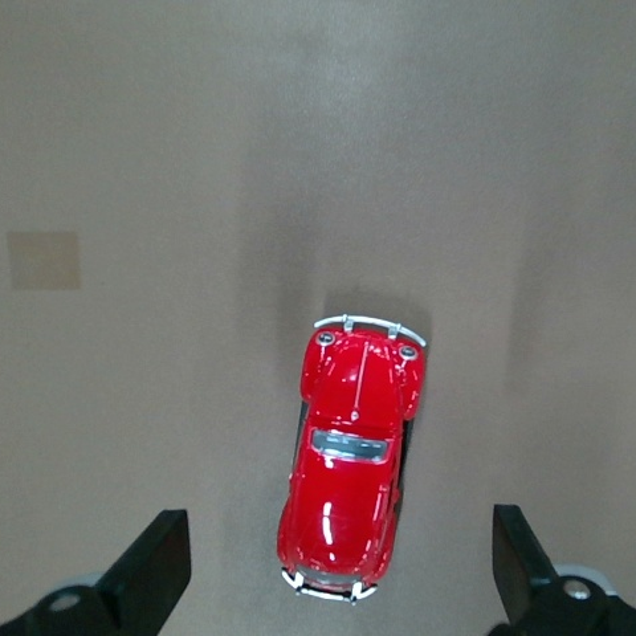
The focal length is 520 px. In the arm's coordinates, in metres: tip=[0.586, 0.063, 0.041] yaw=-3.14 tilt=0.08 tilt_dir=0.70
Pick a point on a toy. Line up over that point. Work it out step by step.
Toy: pixel (350, 457)
Going straight down, the gripper lands at: (348, 498)
Gap right in the image ≈ 0.001 m
Gap up in the image ≈ 0.014 m
Image right, in the arm's axes = (cos(yaw), sin(yaw)) = (cos(-3.14), sin(-3.14)) = (-1.000, -0.002)
Image up, in the arm's axes = (-sin(yaw), cos(yaw)) = (0.002, -1.000)
Move = gap right · image right + gap up · image up = 0.001 · (-1.000, -0.002) + 0.014 · (0.002, -1.000) = (-0.001, -0.014) m
New position = tip + move = (0.586, 0.063) + (-0.001, -0.014) = (0.585, 0.049) m
Length of the move = √((-0.001)² + (-0.014)²) = 0.014 m
Lined up before moving (within 0.02 m)? 0.014 < 0.02, so yes
